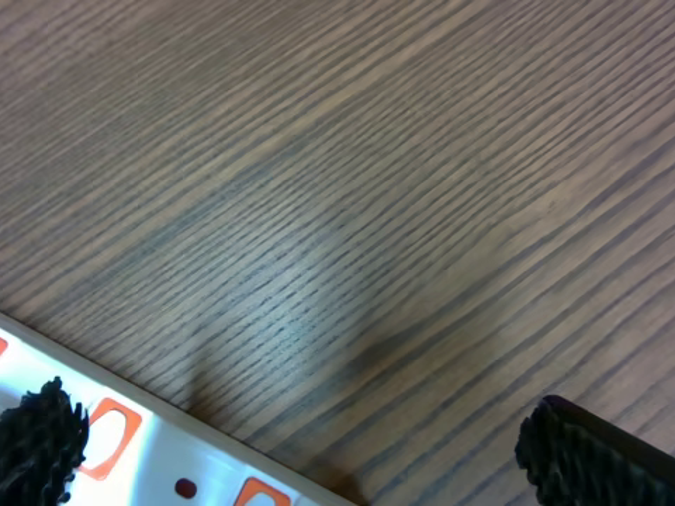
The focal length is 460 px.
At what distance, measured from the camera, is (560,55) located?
187 mm

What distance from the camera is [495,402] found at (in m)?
0.16

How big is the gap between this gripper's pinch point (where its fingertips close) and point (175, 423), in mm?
73

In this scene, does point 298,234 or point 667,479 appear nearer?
point 667,479

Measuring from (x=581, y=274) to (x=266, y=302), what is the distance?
0.12 metres

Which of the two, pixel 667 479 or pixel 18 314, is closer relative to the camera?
pixel 667 479

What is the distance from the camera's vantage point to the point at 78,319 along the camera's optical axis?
16.9cm

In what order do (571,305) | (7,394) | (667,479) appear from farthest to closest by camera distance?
(571,305)
(7,394)
(667,479)

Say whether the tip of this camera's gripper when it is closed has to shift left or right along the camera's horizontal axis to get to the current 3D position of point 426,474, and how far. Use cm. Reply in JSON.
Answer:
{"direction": "right", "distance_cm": 3.6}

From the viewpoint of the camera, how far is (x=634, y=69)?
186 millimetres

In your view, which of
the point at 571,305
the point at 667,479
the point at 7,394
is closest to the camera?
the point at 667,479

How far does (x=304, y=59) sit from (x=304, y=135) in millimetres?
34

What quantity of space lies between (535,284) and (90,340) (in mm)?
166

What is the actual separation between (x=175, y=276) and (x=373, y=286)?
75mm

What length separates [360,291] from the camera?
17.0cm

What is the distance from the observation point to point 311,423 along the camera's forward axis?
162 mm

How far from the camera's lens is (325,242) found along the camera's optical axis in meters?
0.17

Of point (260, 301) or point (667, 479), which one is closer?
point (667, 479)

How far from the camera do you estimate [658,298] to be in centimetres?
16.9

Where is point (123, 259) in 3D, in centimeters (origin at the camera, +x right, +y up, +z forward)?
(-8.3, -0.2, 17.3)

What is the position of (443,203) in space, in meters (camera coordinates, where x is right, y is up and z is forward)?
(0.040, 0.019, 0.177)

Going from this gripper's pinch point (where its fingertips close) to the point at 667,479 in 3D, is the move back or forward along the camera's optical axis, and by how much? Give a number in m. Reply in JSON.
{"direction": "back", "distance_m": 0.029}

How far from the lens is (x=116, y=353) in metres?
0.17

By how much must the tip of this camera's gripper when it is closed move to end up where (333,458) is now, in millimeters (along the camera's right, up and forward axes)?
(4, -38, 65)

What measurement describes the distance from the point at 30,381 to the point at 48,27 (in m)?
0.15

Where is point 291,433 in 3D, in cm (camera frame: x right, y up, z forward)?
(-1.6, -6.4, 16.1)

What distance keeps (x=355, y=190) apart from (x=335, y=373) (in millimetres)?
69
